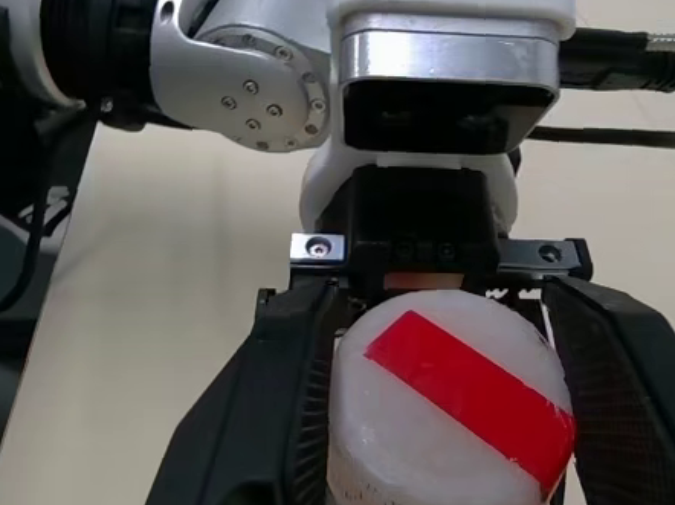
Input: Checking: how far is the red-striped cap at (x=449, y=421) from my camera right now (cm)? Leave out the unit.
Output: 8.5
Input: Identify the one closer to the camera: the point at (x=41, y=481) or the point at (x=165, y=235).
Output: point at (x=41, y=481)
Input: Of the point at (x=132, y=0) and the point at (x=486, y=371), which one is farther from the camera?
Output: point at (x=132, y=0)
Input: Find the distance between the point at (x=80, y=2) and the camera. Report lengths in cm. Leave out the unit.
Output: 21.8
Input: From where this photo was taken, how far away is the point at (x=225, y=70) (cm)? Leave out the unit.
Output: 21.2
